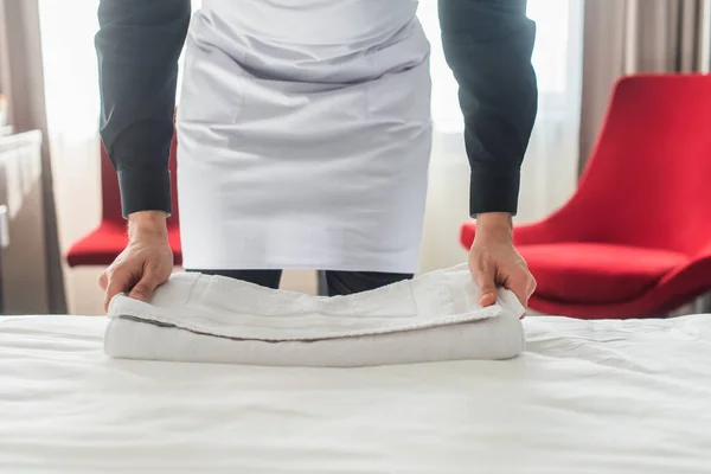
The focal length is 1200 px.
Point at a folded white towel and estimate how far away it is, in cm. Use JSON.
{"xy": [314, 322], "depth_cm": 146.5}
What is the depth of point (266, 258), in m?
1.80
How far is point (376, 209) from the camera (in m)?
1.81
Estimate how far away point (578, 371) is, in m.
1.39
